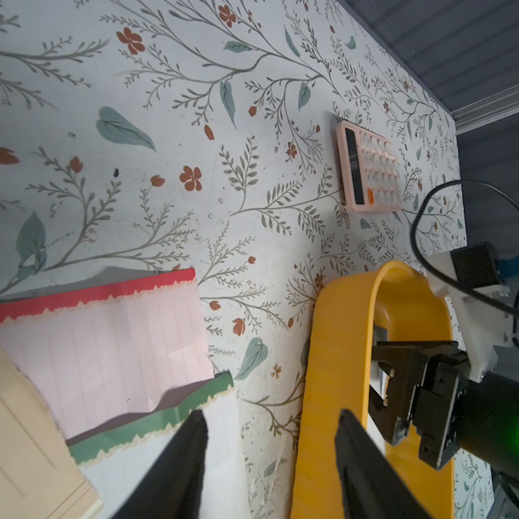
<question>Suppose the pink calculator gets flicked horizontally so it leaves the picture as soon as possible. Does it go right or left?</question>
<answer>right</answer>
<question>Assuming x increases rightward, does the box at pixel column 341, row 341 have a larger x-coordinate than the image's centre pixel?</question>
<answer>yes</answer>
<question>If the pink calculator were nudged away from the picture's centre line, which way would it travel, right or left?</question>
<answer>right</answer>
